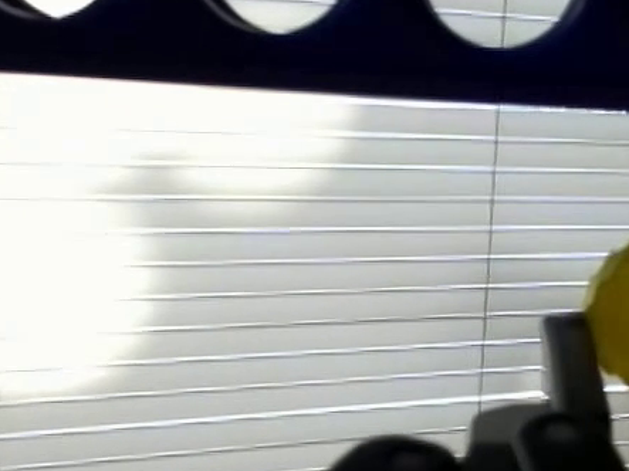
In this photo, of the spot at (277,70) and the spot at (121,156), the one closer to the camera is the spot at (277,70).
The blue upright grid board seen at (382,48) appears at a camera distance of 16.3 centimetres.
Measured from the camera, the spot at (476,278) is 72.7 centimetres away.
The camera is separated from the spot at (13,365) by 67.3 centimetres.
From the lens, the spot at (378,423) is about 73.2 centimetres away.
